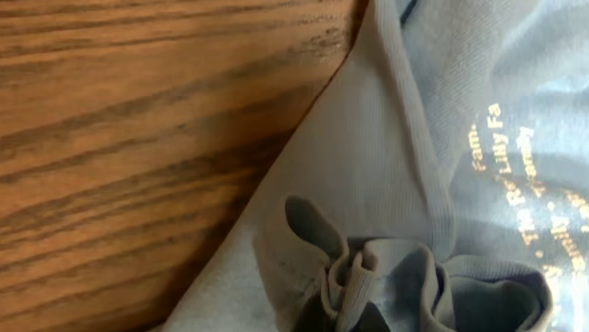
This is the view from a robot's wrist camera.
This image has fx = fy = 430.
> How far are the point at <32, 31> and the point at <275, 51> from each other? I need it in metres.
0.066 metres.
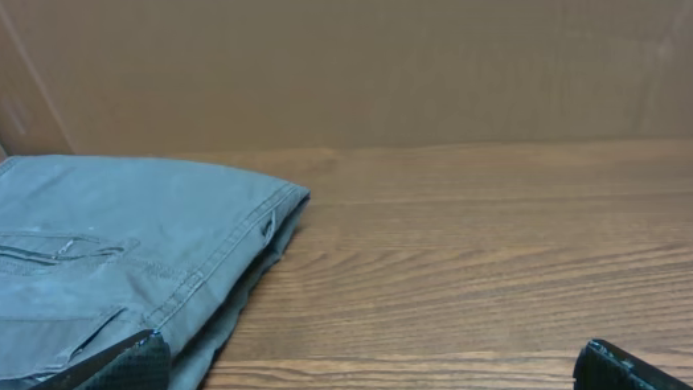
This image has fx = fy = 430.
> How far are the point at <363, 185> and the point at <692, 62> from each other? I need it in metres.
0.461 metres.
